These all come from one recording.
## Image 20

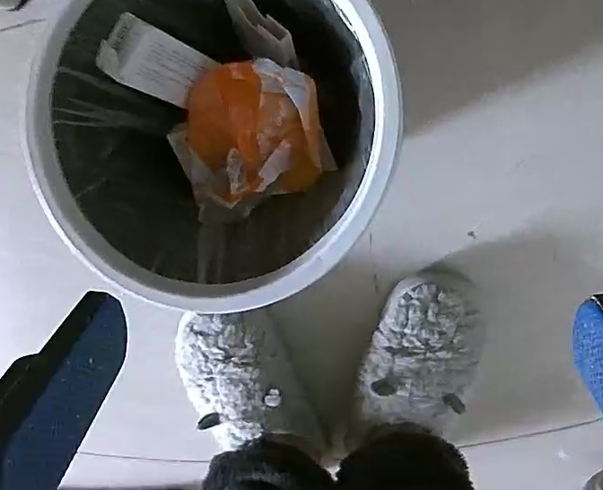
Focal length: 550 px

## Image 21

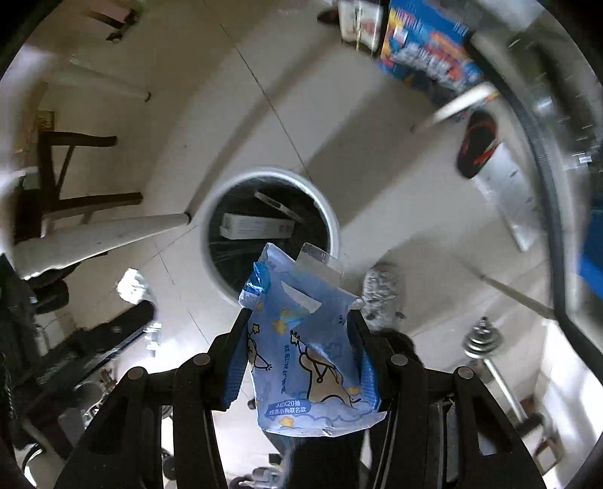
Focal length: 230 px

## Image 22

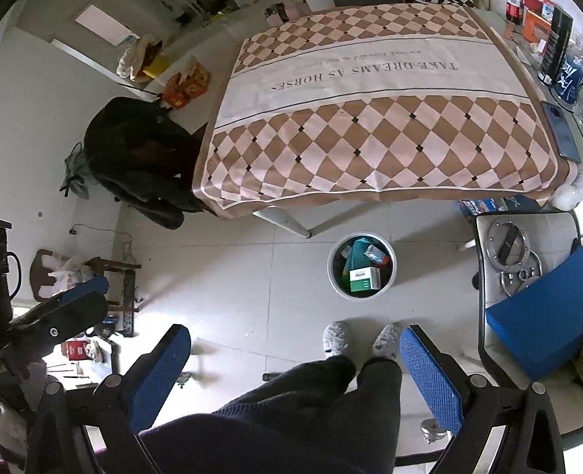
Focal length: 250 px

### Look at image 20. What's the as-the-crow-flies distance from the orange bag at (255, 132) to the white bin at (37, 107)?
16 centimeters.

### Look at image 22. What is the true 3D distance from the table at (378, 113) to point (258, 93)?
34 centimeters.

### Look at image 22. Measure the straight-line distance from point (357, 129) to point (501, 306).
56 centimeters.

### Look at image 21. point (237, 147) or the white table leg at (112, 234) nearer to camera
The white table leg at (112, 234).

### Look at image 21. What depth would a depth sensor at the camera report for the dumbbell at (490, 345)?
48 centimeters.

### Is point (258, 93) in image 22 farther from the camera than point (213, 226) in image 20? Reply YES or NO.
YES.

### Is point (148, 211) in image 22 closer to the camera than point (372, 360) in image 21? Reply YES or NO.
NO.

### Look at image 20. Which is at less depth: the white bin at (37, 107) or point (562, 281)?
The white bin at (37, 107).

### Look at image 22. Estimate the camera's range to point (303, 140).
50 centimeters.

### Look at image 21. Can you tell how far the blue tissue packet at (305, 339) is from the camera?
10 centimeters.

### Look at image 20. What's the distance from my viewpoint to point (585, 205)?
57 centimeters.

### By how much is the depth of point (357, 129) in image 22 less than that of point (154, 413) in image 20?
24 centimeters.

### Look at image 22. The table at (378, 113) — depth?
45 centimeters.

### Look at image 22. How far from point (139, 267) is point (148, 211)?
103 centimeters.

